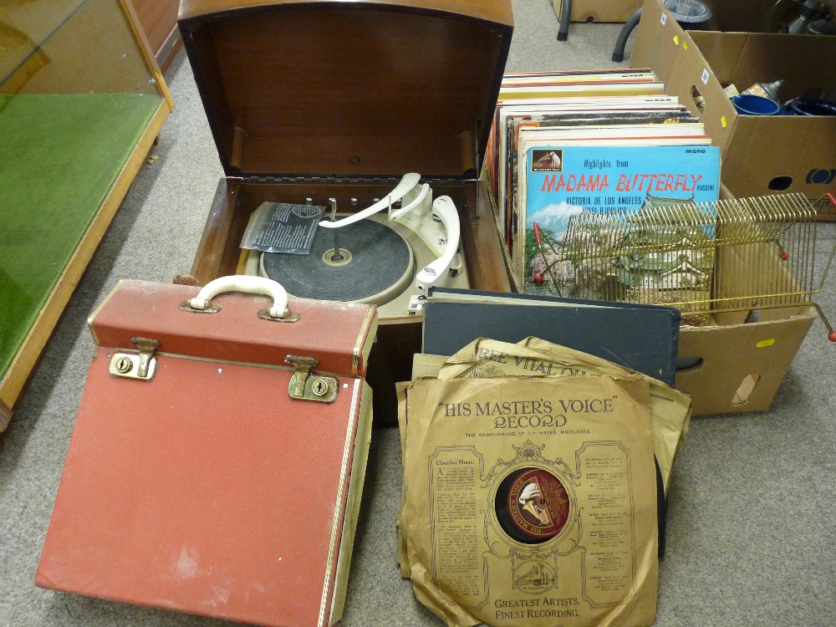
The cardboard box at (741, 344) is how far from the camera (millimeters)? Digits only.
Answer: 1037
depth of the case lock at (136, 360)
Answer in millimeters. Digits only.
Answer: 907
Need depth of the metal latch on case at (309, 381) from the camera. Answer in millimeters. Digits only.
Answer: 883
What distance separates the turntable platter at (349, 270) from the camera (millimeters)? Digits only.
Answer: 1066
The turntable platter at (349, 270) to the metal latch on case at (309, 381), how far (millimeters)? Digits only.
Answer: 229
For this image, is the camera closer to point (831, 262) or not, when compared with point (303, 83)?
Answer: Nope
From this vantage point, how far off is point (718, 410) (millimeters)? Digits only.
Answer: 1155
